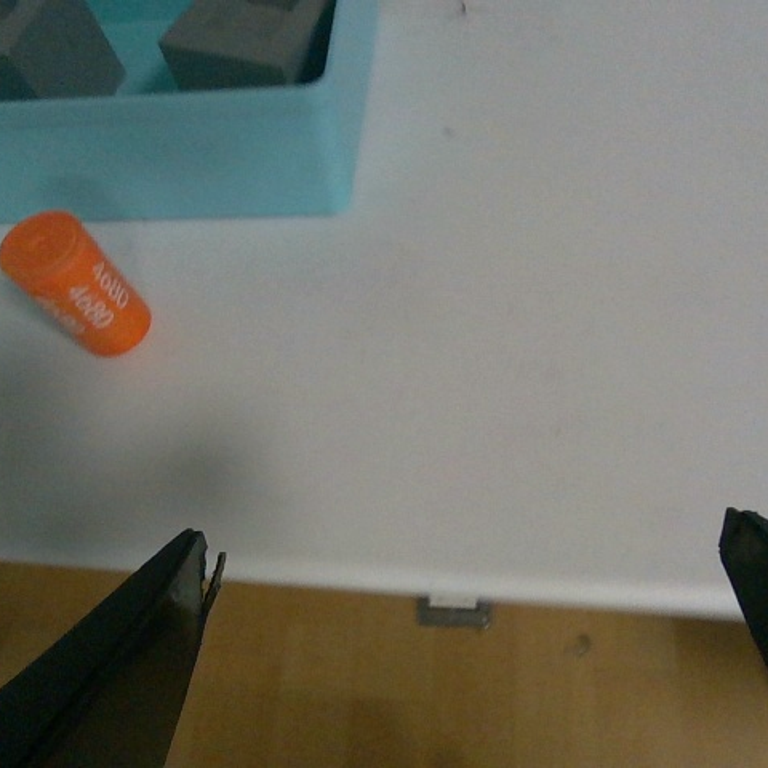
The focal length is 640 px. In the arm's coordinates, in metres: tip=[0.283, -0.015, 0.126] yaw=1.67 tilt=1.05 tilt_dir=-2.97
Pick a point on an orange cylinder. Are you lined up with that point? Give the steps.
Orange cylinder: at (50, 255)
Spot straight below the gripper: (465, 734)
Gap right in the picture ≈ -0.195 m
Gap up in the picture ≈ 0.187 m
Picture right, in the arm's axes = (cos(yaw), sin(yaw)) = (cos(1.67), sin(1.67)) = (-0.099, 0.995)
Picture up, in the arm's axes = (-sin(yaw), cos(yaw)) = (-0.995, -0.099)
Move = gap right * picture right + gap up * picture up = -0.195 * (-0.099, 0.995) + 0.187 * (-0.995, -0.099) = (-0.167, -0.213) m
Target = tip + move = (0.283, -0.015) + (-0.167, -0.213) = (0.116, -0.228) m
Length of the move = sqrt((-0.167)^2 + (-0.213)^2) = 0.271 m
Lined up (within 0.02 m)? 0.271 >= 0.02, so no
